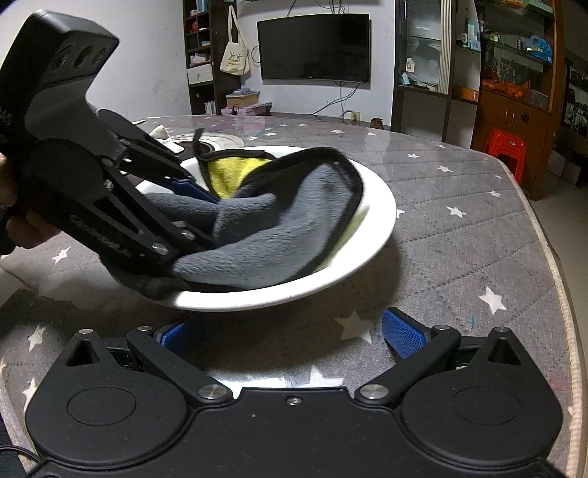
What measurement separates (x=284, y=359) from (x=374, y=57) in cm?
240.9

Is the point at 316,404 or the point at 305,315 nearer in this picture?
the point at 316,404

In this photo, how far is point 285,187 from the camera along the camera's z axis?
0.616 ft

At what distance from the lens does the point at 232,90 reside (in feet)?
8.10

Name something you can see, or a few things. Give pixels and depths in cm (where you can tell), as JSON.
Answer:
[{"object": "red stool", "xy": [505, 151], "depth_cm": 143.6}, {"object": "television", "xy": [314, 48], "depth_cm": 195.3}, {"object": "bowl", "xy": [371, 217], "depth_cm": 18.2}, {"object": "round inset", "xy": [221, 142], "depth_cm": 48.1}, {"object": "cloth", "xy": [287, 217]}]

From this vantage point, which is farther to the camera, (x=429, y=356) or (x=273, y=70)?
(x=273, y=70)

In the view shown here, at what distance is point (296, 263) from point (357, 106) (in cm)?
239.6

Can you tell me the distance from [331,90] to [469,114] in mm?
1204

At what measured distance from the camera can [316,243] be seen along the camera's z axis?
0.503 feet

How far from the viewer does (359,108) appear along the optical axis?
2.14 meters

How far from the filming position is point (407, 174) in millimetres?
338

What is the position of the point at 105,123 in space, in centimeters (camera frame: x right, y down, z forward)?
(-12.9, -8.2, 14.2)

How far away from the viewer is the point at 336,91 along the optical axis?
2149 mm

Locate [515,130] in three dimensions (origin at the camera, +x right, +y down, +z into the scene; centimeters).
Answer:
(174.1, -88.8, 148.9)

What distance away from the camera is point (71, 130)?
104 mm

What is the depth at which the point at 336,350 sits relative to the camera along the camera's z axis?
0.14 m

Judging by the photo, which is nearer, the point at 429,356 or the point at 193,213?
the point at 429,356

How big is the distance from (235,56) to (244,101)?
0.51 meters
